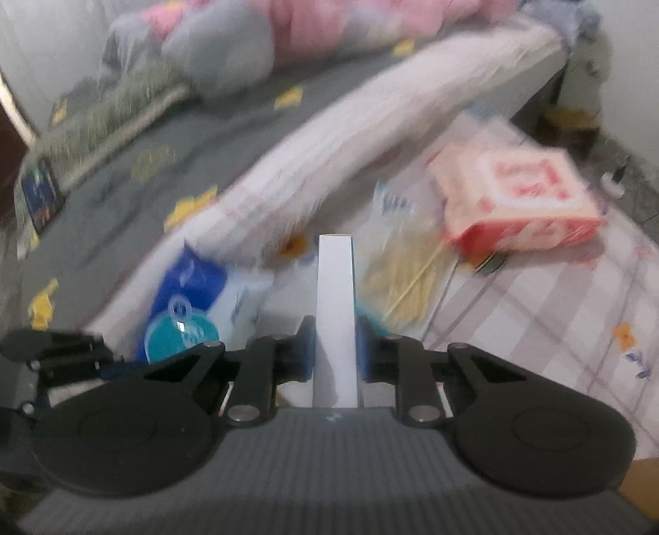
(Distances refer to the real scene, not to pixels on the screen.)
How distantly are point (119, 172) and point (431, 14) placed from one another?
2.330 ft

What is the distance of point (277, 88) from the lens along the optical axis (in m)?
0.466

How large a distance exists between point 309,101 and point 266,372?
1.427ft

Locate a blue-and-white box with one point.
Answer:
(334, 305)

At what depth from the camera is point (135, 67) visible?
56.9 centimetres

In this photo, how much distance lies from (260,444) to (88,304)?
34.0 cm

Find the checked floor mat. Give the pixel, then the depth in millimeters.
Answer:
(556, 313), 251 millimeters

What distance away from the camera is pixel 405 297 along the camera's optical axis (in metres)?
0.286

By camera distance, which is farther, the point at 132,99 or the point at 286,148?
the point at 132,99

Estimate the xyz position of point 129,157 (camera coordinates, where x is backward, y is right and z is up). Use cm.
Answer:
(-40.0, -33.6, 16.1)

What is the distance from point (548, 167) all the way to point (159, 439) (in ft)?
1.268

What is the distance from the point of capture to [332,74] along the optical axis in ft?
1.514

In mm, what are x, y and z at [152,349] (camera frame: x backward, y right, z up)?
(-219, -155, -79)

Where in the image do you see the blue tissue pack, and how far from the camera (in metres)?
[185,296], 0.240 metres

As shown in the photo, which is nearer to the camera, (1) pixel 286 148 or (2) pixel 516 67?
(1) pixel 286 148

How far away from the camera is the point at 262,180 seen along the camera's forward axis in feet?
0.991

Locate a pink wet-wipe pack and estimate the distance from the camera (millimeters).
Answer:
[515,202], 263 millimeters

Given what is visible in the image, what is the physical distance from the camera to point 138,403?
5.1 cm

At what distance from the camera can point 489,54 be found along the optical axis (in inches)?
18.21

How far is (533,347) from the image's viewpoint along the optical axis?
0.240 m

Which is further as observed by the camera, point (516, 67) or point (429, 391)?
point (516, 67)
